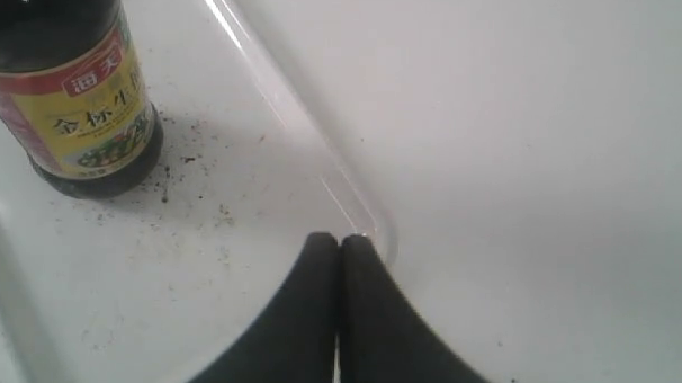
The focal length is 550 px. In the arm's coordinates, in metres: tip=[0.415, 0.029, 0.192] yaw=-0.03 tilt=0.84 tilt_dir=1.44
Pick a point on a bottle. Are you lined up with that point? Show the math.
Bottle: at (60, 54)
Spot straight below the gripper: (289, 360)
Gap right in the picture ~ -0.089 m
Gap up in the picture ~ 0.082 m
Picture right, in the arm's axes = (cos(yaw), sin(yaw)) = (cos(-0.03), sin(-0.03)) = (1.000, -0.030)
Picture up, in the arm's axes = (-sin(yaw), cos(yaw)) = (0.030, 1.000)
Move = gap right * picture right + gap up * picture up = -0.089 * (1.000, -0.030) + 0.082 * (0.030, 1.000) = (-0.087, 0.085) m
Target = tip + move = (0.415, 0.029) + (-0.087, 0.085) = (0.328, 0.114) m
Distance to move = sqrt((-0.087)**2 + 0.085**2) = 0.122 m
Lined up (within 0.02 m)? 0.122 >= 0.02, so no
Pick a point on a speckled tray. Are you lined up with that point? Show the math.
Speckled tray: at (207, 258)
Spot straight below the gripper: (289, 360)
Gap right in the picture ~ -0.047 m
Gap up in the picture ~ 0.051 m
Picture right, in the arm's axes = (cos(yaw), sin(yaw)) = (cos(-0.03), sin(-0.03)) = (1.000, -0.030)
Picture up, in the arm's axes = (-sin(yaw), cos(yaw)) = (0.030, 1.000)
Move = gap right * picture right + gap up * picture up = -0.047 * (1.000, -0.030) + 0.051 * (0.030, 1.000) = (-0.045, 0.052) m
Target = tip + move = (0.415, 0.029) + (-0.045, 0.052) = (0.370, 0.081) m
Distance to move = sqrt((-0.045)**2 + 0.052**2) = 0.069 m
Lined up (within 0.02 m)? 0.069 >= 0.02, so no
